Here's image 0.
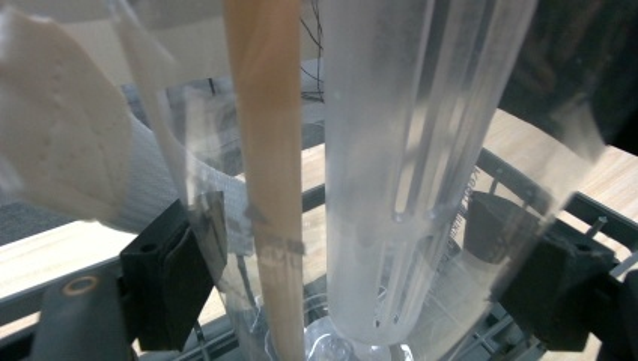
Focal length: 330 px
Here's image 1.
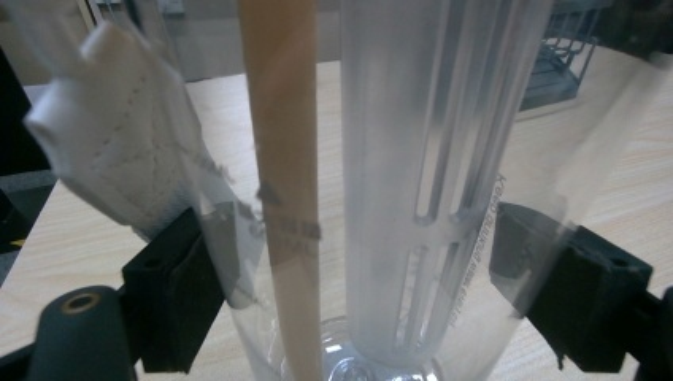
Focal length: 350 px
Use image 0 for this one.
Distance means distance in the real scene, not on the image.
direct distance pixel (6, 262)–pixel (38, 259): 0.021 meters
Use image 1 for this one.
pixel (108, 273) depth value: 0.184 meters
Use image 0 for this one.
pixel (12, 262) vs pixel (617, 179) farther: pixel (617, 179)
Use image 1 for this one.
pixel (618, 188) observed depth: 0.250 meters
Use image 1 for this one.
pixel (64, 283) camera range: 0.178 meters
